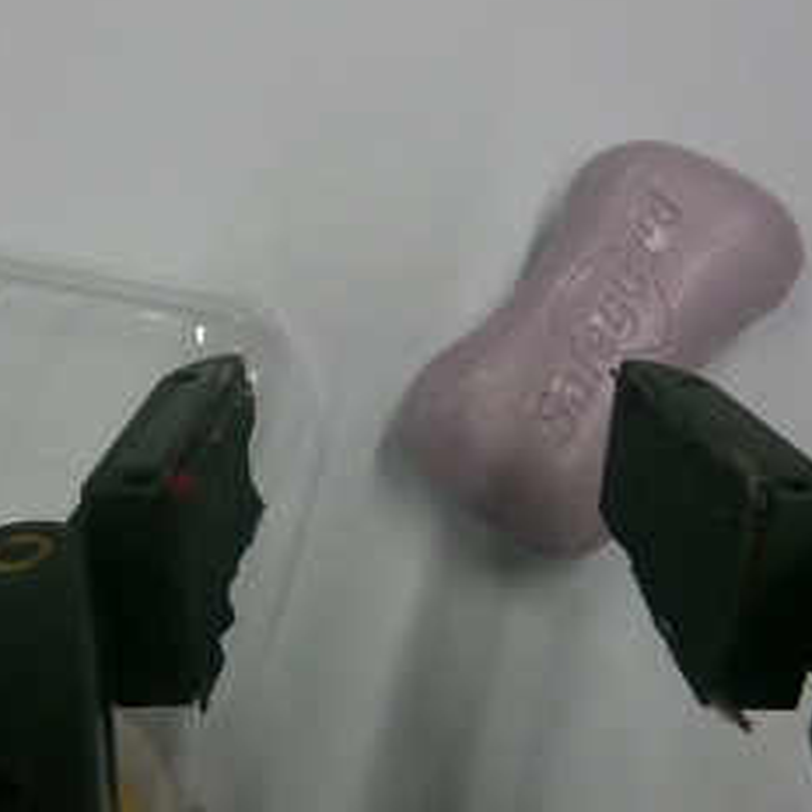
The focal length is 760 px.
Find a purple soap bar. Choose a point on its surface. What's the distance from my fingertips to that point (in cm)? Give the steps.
Where the fingertips would meet: pixel (425, 443), depth ≈ 11.4 cm
Purple soap bar: pixel (673, 260), depth ≈ 14.8 cm
Forward = object depth - fingertip depth = 14.8 - 11.4 = 3.4 cm
Right of the fingertips ≈ 5.1 cm
Down from the fingertips ≈ -3.3 cm
Distance = √(forward² + right² + down²) = √(3.4² + 5.1² + (-3.3)²) = 7.0 cm
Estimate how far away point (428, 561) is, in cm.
16.9
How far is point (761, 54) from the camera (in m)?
0.194
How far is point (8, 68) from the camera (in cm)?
23.5
